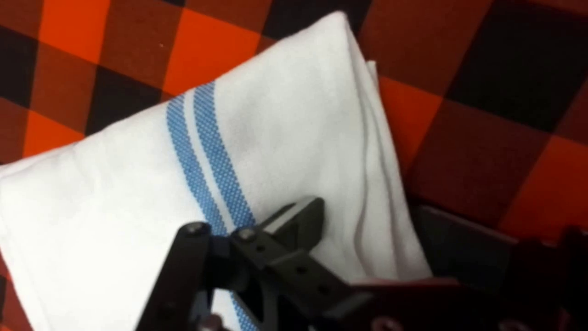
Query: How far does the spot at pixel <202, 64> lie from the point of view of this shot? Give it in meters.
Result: approx. 0.162 m
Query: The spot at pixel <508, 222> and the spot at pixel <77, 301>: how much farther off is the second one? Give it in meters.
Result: approx. 0.058 m
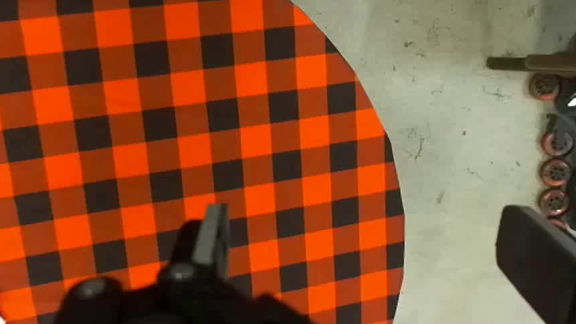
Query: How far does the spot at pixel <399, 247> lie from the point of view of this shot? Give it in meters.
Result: approx. 0.733 m
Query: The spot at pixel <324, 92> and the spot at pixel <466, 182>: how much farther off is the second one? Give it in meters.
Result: approx. 0.976 m
